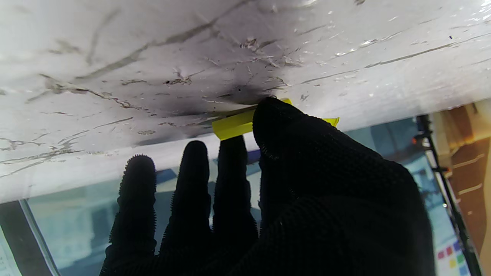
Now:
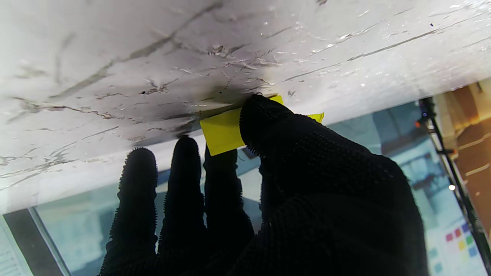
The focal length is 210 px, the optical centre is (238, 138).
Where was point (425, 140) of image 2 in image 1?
[421, 157]
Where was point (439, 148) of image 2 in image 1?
[434, 166]
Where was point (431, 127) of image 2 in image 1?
[426, 145]
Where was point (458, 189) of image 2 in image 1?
[450, 207]
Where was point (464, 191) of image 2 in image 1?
[457, 209]
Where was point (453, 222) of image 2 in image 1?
[446, 240]
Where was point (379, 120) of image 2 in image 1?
[377, 135]
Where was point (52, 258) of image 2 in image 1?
[40, 254]
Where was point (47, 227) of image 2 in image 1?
[38, 221]
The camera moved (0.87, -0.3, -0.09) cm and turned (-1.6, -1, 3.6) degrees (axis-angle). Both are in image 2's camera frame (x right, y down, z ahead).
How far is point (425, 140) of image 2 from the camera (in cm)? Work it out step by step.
Same point in image 1: (421, 157)
Lens distortion: small
Without the rotation = (421, 157) rotated by (1.6, 1, -3.6) degrees = (428, 140)
Shift in x = 428 - 425 = 3 px, too small to triangulate
Depth ≈ 88.0 cm
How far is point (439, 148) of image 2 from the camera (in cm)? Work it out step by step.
Same point in image 1: (434, 166)
Lens distortion: small
Without the rotation = (434, 166) rotated by (1.6, 1, -3.6) degrees = (442, 148)
Shift in x = 442 - 439 = 3 px, too small to triangulate
Depth ≈ 90.8 cm
